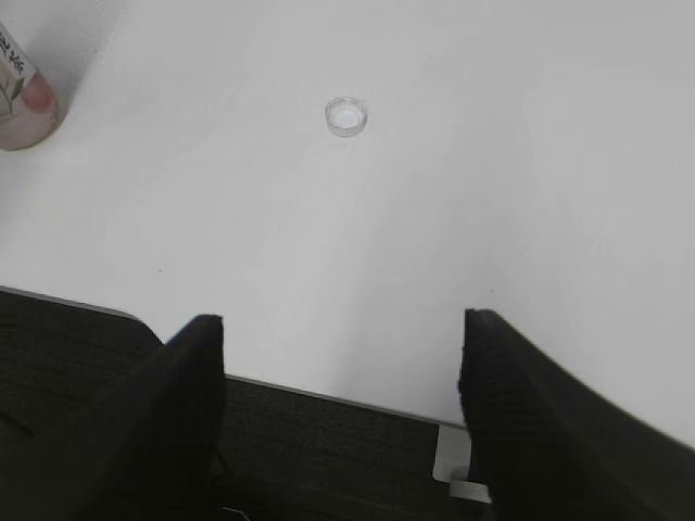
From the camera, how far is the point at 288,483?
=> Estimated at 41.5 in.
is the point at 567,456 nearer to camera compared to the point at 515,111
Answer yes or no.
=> Yes.
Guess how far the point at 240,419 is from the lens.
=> It's roughly 43.5 in from the lens.
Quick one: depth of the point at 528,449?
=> I'd say 3.3 in.
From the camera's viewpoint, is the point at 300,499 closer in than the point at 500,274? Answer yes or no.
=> No.
